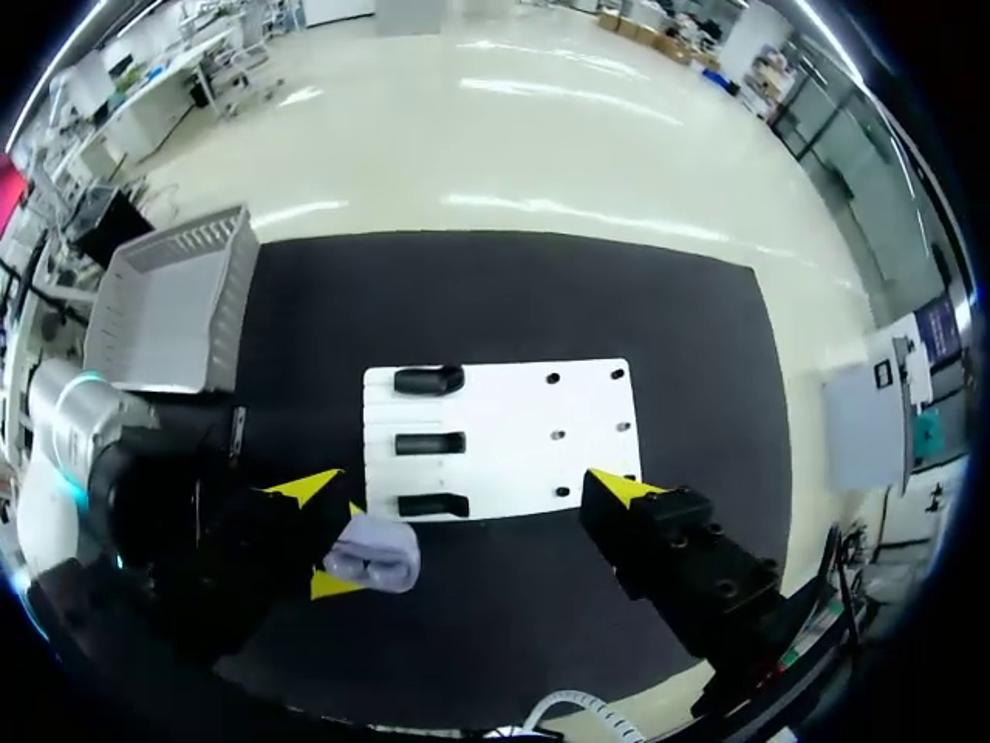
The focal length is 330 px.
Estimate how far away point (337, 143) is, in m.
0.280
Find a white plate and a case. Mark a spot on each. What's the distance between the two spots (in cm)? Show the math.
White plate: pixel (526, 426), depth ≈ 32.8 cm
Case: pixel (379, 551), depth ≈ 13.3 cm
Offset in the image plane ≈ 10.1 cm
Depth offset = 32.8 − 13.3 = 19.5 cm
Distance = √(offset in the image plane² + depth offset²) = √(10.1² + 19.5²) = 22.0 cm
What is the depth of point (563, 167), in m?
0.333
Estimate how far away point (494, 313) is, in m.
0.366
